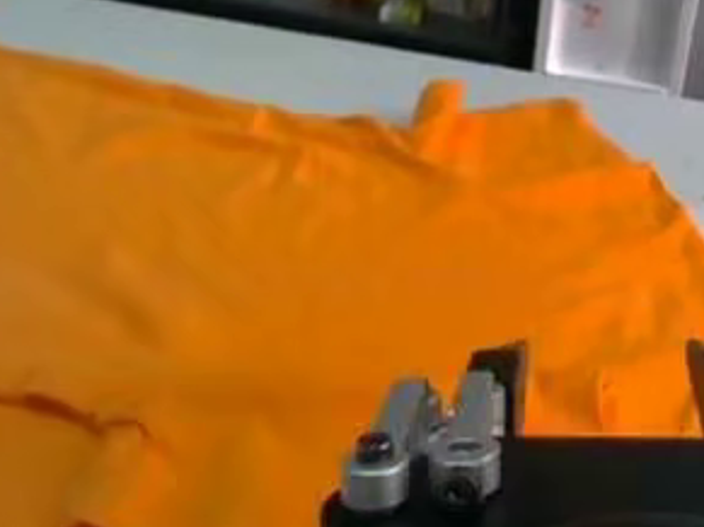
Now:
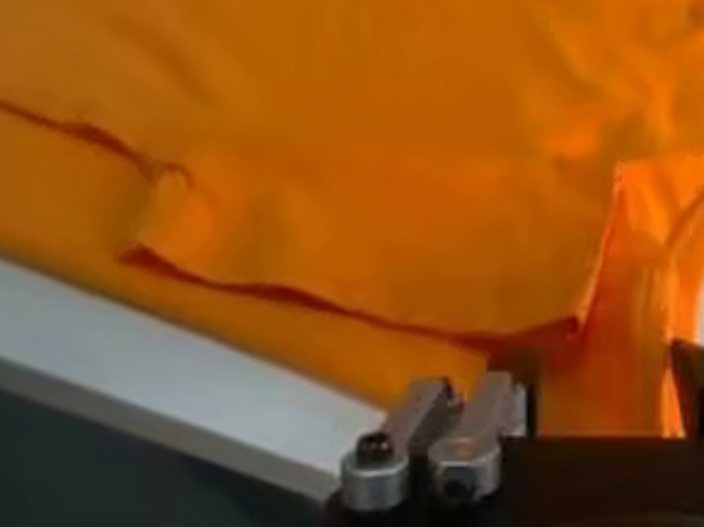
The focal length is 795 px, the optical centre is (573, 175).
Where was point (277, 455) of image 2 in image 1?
out of view
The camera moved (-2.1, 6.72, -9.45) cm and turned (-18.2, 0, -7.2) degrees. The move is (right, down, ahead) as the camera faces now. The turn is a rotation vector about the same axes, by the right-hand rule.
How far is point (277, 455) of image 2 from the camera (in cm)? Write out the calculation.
In image 1: out of view, so can't triangulate
Estimated depth ≈ 23.4 cm
